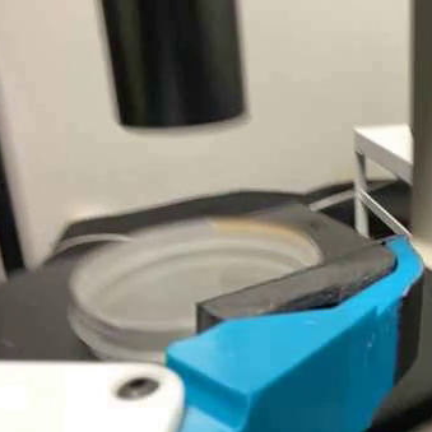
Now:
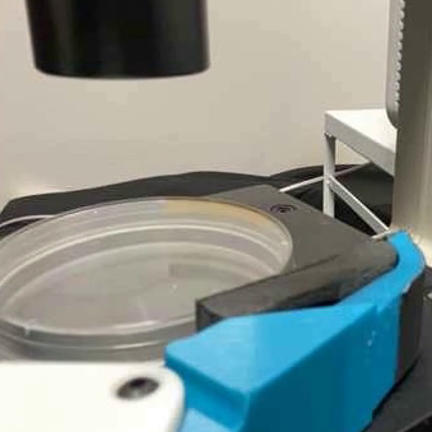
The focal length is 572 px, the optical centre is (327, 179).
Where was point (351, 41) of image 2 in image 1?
[379, 61]
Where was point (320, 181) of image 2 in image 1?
[352, 196]
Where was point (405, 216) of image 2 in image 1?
[423, 225]
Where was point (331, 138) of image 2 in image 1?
[361, 155]
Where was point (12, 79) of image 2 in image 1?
[68, 113]
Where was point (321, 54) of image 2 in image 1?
[351, 75]
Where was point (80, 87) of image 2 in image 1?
hidden
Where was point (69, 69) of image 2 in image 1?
[142, 126]
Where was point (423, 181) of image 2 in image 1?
out of view
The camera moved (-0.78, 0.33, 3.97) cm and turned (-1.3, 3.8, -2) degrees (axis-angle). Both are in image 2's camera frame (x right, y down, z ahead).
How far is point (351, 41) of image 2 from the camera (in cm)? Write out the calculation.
Same point in image 1: (379, 61)
Lens distortion: small
With the camera's turn undone = (379, 61) rotated by (1.3, -3.8, 2) degrees = (345, 49)
Parallax in y = 49 − 41 = 8 px, too small to triangulate
Estimated depth ≈ 89.2 cm
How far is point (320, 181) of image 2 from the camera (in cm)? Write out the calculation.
Same point in image 1: (352, 196)
Lens distortion: small
With the camera's turn undone = (352, 196) rotated by (1.3, -3.8, 2) degrees = (314, 183)
Parallax in x = 314 − 320 = -6 px, too small to triangulate
Estimated depth ≈ 75.6 cm
